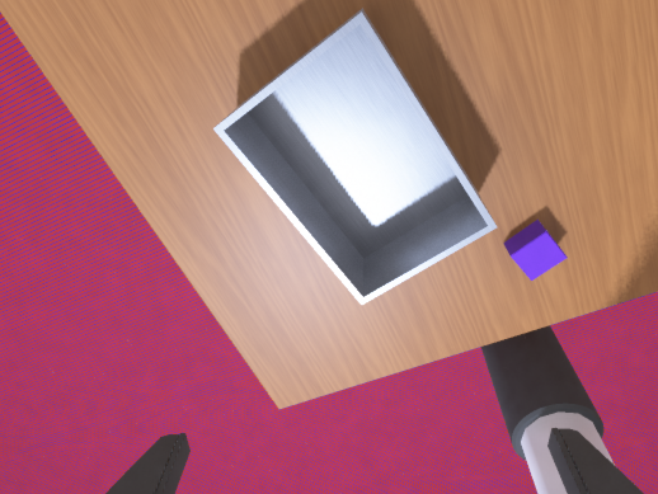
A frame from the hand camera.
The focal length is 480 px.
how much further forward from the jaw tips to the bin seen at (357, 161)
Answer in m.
0.275 m.
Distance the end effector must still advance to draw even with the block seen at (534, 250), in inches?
9.9 in.
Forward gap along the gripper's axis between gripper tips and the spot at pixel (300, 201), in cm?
24.4 cm.
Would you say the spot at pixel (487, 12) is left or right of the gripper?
Right.
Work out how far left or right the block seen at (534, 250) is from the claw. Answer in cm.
Right by 13.6 cm.
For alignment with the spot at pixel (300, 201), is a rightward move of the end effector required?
No.
